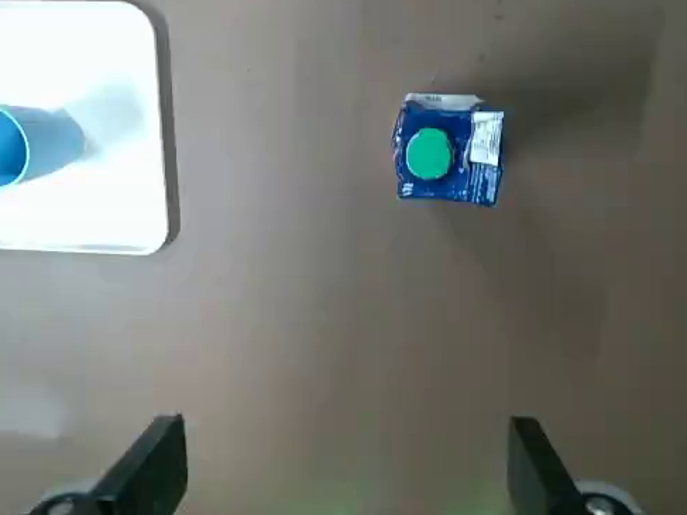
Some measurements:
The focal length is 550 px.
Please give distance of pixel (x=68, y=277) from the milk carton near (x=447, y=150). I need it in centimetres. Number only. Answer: 49.6
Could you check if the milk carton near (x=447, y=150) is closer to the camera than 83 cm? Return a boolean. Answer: true
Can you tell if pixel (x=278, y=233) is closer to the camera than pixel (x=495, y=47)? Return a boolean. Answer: false
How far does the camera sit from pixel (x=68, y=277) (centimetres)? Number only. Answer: 66.0
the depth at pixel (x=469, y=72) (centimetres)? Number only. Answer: 53.5
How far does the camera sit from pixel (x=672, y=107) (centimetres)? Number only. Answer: 51.6
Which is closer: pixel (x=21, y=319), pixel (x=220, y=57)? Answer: pixel (x=220, y=57)
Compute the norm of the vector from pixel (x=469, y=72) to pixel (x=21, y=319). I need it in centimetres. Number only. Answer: 59.4
